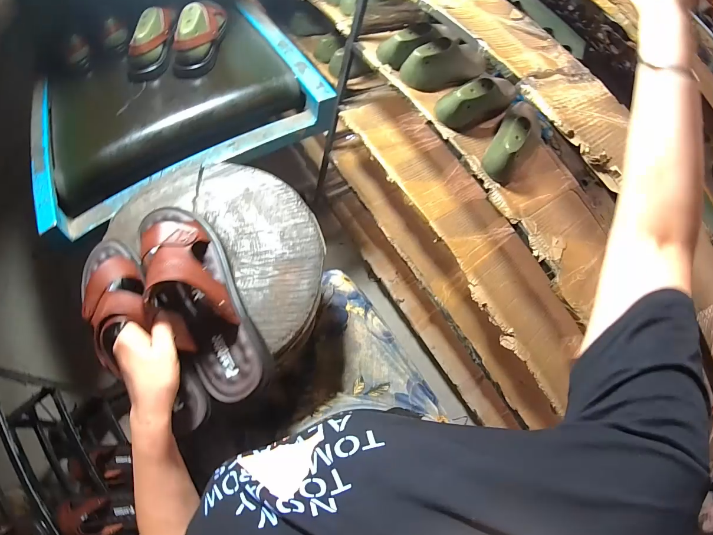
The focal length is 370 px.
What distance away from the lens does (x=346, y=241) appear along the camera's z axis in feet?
4.077

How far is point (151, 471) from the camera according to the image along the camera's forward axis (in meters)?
0.296

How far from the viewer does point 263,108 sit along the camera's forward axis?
25.66 inches

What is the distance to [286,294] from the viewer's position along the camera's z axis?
1.599ft

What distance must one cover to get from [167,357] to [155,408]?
5.7cm

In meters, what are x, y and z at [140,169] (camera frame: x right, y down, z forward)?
(-0.392, -0.177, 0.558)

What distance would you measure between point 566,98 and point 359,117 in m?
0.530

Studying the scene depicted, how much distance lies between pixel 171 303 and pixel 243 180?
22.8cm

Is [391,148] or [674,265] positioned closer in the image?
[674,265]

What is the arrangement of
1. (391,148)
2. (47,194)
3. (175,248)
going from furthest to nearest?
1. (391,148)
2. (47,194)
3. (175,248)

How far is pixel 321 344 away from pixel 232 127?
1.463 feet

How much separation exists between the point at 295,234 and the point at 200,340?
0.205 metres

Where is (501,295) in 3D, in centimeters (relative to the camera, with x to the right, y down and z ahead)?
(31.7, 6.2, 75.0)

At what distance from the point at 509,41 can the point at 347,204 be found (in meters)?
0.787

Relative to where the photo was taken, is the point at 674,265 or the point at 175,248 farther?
the point at 175,248

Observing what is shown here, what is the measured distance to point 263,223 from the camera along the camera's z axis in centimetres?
52.6

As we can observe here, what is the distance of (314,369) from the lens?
0.660 meters

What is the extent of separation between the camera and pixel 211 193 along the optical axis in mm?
530

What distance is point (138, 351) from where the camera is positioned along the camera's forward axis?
0.324m

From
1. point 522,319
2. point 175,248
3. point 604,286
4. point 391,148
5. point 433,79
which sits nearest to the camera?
point 604,286

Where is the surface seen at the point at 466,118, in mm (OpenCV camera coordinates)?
(203, -278, 615)

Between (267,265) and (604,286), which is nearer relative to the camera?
(604,286)

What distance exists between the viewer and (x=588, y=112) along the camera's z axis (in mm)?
437
